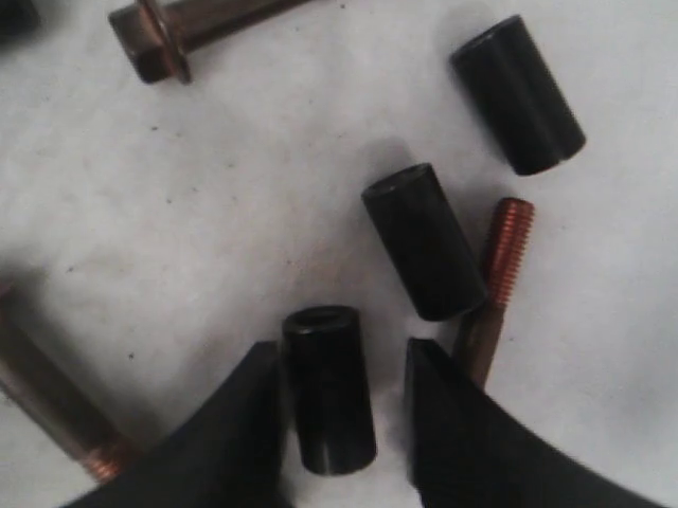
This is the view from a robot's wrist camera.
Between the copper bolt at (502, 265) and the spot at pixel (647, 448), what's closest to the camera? The copper bolt at (502, 265)
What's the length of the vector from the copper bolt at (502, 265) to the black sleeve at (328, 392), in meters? Approximately 0.055m
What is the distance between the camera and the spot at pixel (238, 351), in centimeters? Approximately 13.0cm
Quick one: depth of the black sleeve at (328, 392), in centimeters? Approximately 11.8cm
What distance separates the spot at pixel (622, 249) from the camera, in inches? Approximately 6.0in
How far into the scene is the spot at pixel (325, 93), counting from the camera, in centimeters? Approximately 12.8cm
